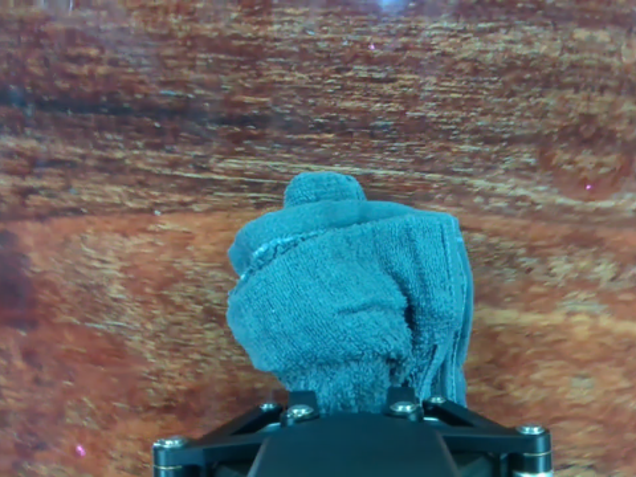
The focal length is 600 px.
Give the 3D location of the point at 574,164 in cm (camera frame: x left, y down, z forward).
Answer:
(-13.2, -3.8, 30.2)

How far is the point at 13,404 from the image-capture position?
305 millimetres

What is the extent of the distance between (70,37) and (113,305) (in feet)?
0.475

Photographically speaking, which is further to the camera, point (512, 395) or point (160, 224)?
point (160, 224)

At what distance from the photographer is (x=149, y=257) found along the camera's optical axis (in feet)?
1.018

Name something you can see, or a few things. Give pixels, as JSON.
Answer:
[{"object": "cloth", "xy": [350, 305]}]

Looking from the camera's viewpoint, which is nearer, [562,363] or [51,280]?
[562,363]

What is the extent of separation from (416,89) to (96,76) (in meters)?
0.169

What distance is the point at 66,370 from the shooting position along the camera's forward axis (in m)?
0.305

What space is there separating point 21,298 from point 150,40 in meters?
0.149

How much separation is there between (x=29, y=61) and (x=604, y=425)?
1.143ft

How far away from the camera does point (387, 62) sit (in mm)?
316

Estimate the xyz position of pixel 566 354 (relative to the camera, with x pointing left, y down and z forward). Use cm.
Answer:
(-12.3, 5.7, 28.9)

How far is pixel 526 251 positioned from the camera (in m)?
0.298

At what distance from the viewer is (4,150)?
1.062ft

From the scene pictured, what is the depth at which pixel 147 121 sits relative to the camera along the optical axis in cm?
32.0

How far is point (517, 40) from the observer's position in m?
0.313
